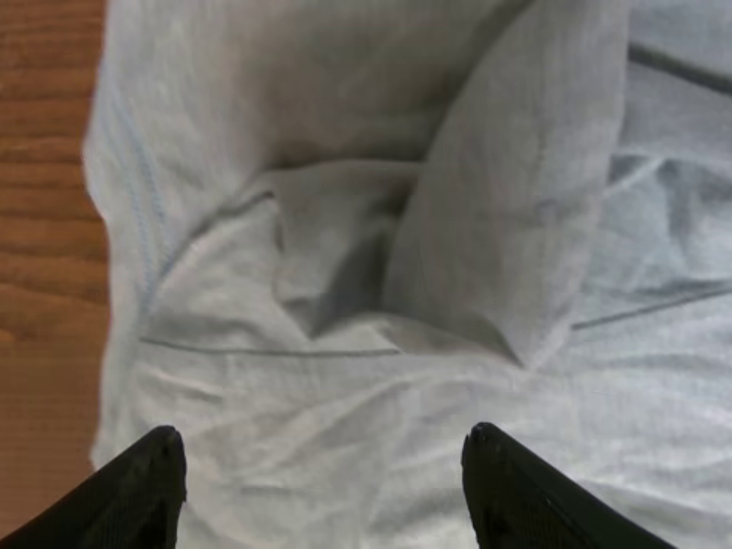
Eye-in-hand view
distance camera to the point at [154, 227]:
16.1 centimeters.
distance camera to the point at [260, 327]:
16.4 centimeters.
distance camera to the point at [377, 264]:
16.1 centimeters.
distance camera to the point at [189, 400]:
16.9 centimeters.
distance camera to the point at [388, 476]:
17.1 centimeters.
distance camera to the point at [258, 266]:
16.1 centimeters.
